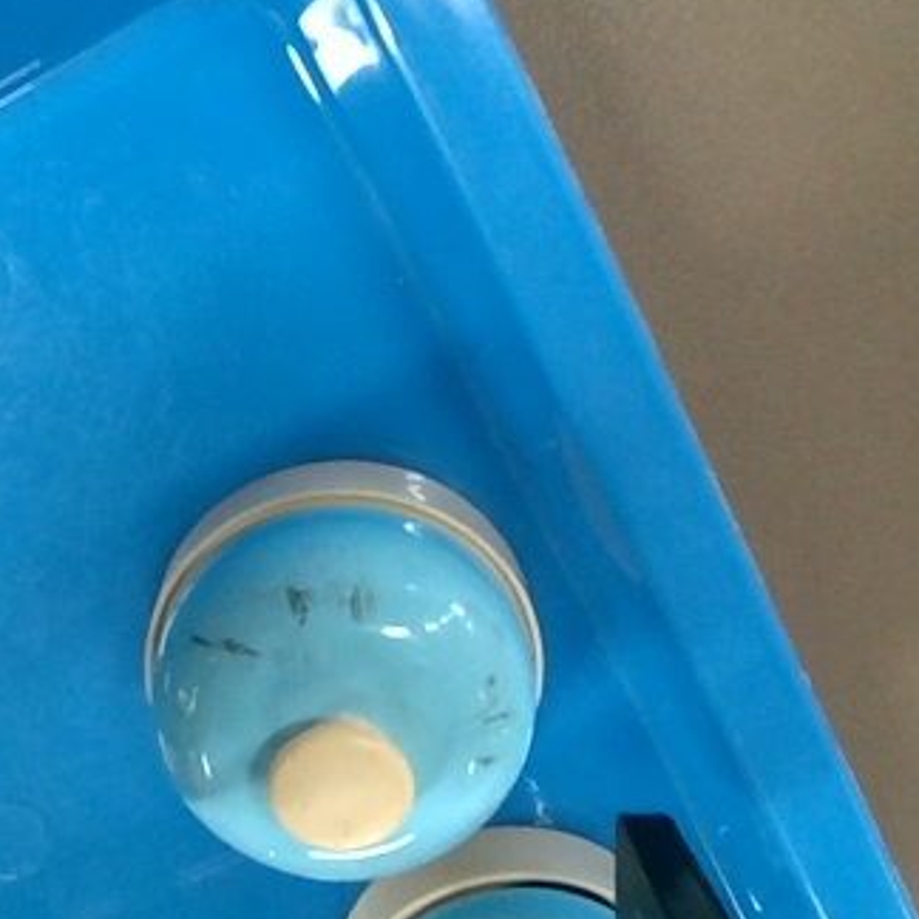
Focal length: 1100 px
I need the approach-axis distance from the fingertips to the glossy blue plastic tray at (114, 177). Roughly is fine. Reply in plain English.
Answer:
Estimated 14 mm.
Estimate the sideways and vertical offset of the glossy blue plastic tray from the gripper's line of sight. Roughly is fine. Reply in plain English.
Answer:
27 mm to the left and 98 mm up in the gripper's own frame.
